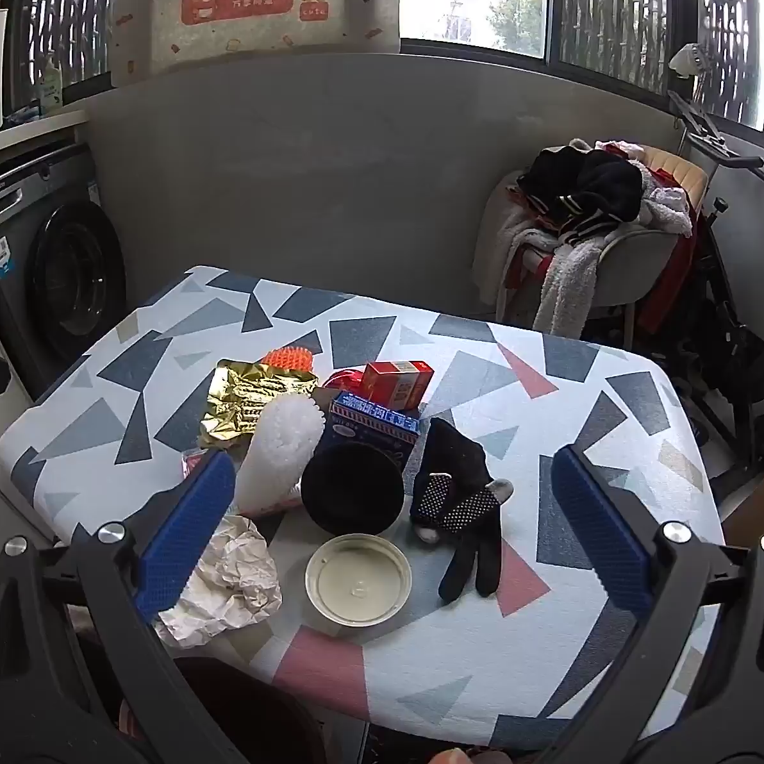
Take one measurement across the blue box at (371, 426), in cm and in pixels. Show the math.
Actual size ≈ 8.2 cm
Edges: (330, 410), (414, 443)
Apparent size = √((414 − 330)² + (443 − 410)²) = 90 px
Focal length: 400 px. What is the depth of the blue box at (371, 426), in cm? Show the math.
Distance from the camera = focal length × actual size / apparent size = 400 × 8.2 / 90 = 36.4 cm
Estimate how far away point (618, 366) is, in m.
0.570
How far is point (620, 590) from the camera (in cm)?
6.3
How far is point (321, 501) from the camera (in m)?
0.332
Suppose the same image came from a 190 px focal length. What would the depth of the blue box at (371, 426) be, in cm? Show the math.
Distance from the camera = focal length × actual size / apparent size = 190 × 8.2 / 90 = 17.3 cm
